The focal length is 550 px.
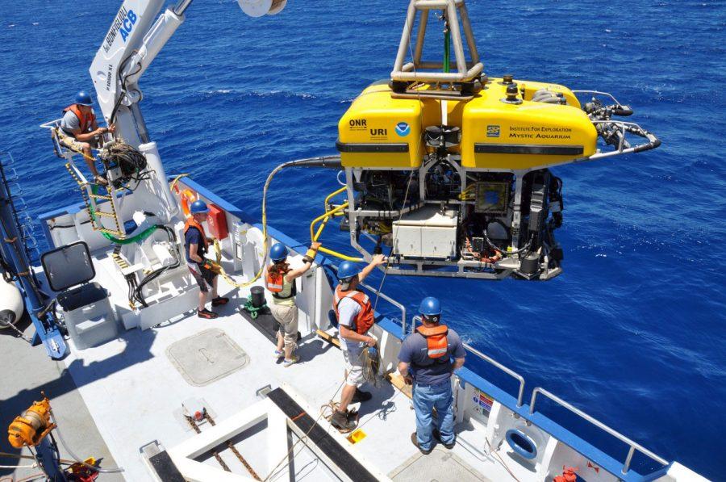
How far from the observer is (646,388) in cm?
999

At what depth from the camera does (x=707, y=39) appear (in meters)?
30.9

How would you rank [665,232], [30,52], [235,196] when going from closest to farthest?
[665,232] < [235,196] < [30,52]

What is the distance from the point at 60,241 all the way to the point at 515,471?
8.70 metres

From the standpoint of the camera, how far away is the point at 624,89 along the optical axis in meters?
23.9

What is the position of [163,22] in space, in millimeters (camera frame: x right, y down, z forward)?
(-3005, -3291, 8273)

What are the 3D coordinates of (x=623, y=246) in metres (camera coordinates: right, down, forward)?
(6.70, 0.15, 14.12)

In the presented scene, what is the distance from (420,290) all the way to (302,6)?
1666 inches

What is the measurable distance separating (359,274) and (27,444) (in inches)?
137

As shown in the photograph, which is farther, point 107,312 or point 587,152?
point 107,312

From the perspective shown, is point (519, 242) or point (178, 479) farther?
point (519, 242)

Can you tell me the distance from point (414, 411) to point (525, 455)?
139 cm

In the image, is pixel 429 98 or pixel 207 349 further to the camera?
pixel 207 349

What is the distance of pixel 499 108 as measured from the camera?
19.0 ft

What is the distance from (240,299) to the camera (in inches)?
353

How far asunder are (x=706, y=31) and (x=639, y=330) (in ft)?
95.2

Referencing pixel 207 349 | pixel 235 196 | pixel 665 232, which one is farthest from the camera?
pixel 235 196

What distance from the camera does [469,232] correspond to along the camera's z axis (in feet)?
22.4

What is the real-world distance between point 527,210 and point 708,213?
37.9ft

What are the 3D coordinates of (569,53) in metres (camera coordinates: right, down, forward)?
(11.07, -10.01, 29.41)

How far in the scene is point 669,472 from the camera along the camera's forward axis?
4738 mm

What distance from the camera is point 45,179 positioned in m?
19.8

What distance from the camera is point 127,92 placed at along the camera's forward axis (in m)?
9.00
